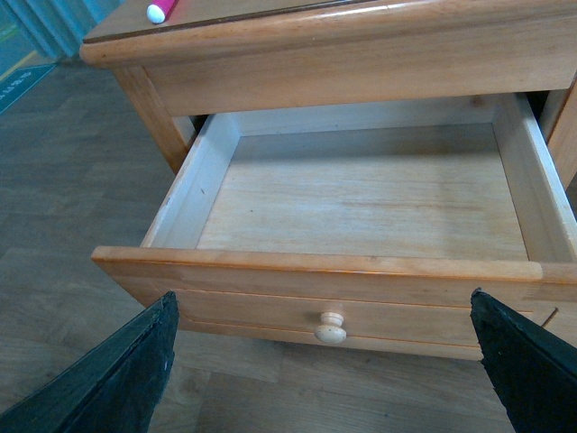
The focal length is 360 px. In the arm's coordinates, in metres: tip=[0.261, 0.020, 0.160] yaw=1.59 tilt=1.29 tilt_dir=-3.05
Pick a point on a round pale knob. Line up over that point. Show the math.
Round pale knob: pixel (329, 331)
Spot straight below the gripper: below the image
Error right in the image ≈ -0.015 m
Error up in the image ≈ 0.074 m
Image right, in the arm's axes = (cos(yaw), sin(yaw)) = (cos(1.59), sin(1.59)) = (-0.019, 1.000)
Image up, in the arm's axes = (-sin(yaw), cos(yaw)) = (-1.000, -0.019)
Move = error right * image right + error up * image up = -0.015 * (-0.019, 1.000) + 0.074 * (-1.000, -0.019) = (-0.074, -0.016) m
Target = tip + move = (0.261, 0.020) + (-0.074, -0.016) = (0.187, 0.004) m
Distance to move = sqrt((-0.074)^2 + (-0.016)^2) = 0.076 m
Lined up before moving (within 0.02 m)? 0.076 >= 0.02, so no
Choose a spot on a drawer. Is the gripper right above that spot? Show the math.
Drawer: pixel (371, 212)
Spot straight below the gripper: below the image
Error right in the image ≈ 0.037 m
Error up in the image ≈ 0.221 m
Image right, in the arm's axes = (cos(yaw), sin(yaw)) = (cos(1.59), sin(1.59)) = (-0.019, 1.000)
Image up, in the arm's axes = (-sin(yaw), cos(yaw)) = (-1.000, -0.019)
Move = error right * image right + error up * image up = 0.037 * (-0.019, 1.000) + 0.221 * (-1.000, -0.019) = (-0.222, 0.033) m
Target = tip + move = (0.261, 0.020) + (-0.222, 0.033) = (0.039, 0.053) m
Distance to move = sqrt((-0.222)^2 + 0.033^2) = 0.224 m
Lined up (within 0.02 m)? 0.224 >= 0.02, so no
